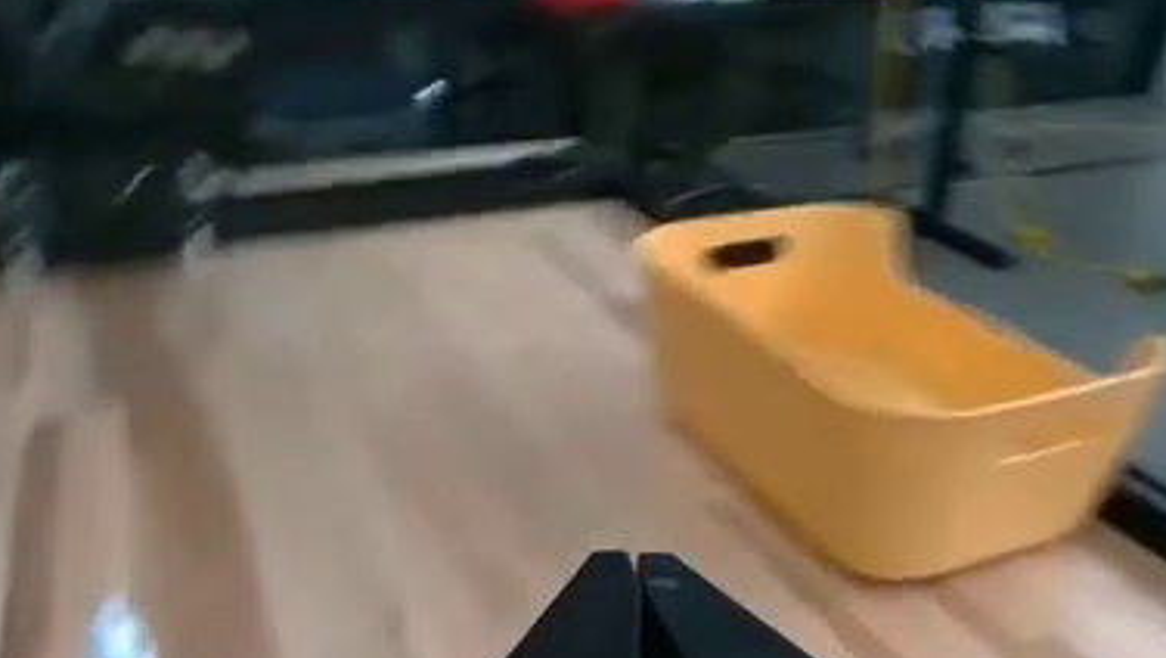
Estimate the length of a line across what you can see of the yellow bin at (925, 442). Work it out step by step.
True size ≈ 19.3 cm
Opposite edges: (649, 292), (1103, 493)
Size in pixels = √((1103 - 649)² + (493 - 292)²) = 497 px
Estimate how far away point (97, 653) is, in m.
0.278
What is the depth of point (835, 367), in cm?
50.2
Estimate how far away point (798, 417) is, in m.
0.352
